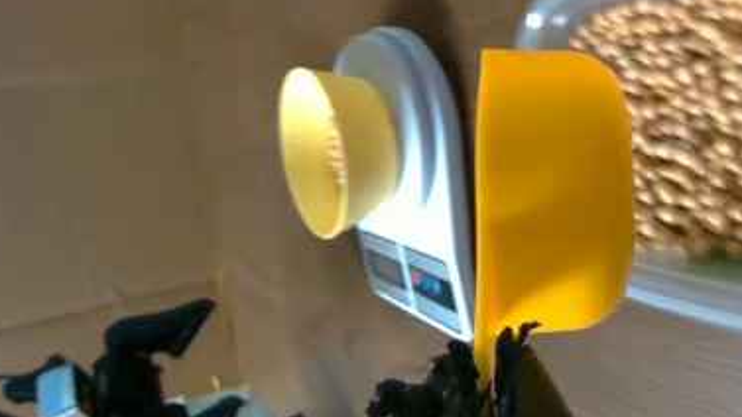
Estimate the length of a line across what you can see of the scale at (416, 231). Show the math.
Actual size ≈ 21.8 cm
Edge pixels: (388, 28), (428, 321)
Size in pixels = sqrt((428 - 388)^2 + (321 - 28)^2) = 296 px
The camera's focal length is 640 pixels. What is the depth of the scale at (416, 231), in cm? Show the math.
Depth = focal length * actual size / size in pixels = 640 * 21.8 / 296 = 47.1 cm
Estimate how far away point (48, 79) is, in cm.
102.2
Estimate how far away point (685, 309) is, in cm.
21.2
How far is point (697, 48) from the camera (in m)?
0.220
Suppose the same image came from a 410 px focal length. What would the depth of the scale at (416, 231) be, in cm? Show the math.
Depth = focal length * actual size / size in pixels = 410 * 21.8 / 296 = 30.2 cm
